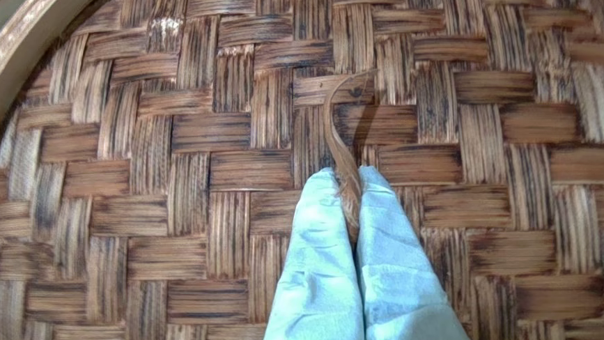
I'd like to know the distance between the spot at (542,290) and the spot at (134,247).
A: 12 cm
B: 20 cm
A: 12 cm
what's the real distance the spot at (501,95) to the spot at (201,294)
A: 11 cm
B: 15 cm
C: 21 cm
A: 11 cm
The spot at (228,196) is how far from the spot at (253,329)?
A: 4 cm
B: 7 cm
A: 4 cm
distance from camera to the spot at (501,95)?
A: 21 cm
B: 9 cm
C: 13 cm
C: 13 cm
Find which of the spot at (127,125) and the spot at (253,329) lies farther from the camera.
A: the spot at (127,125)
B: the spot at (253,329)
A: the spot at (127,125)
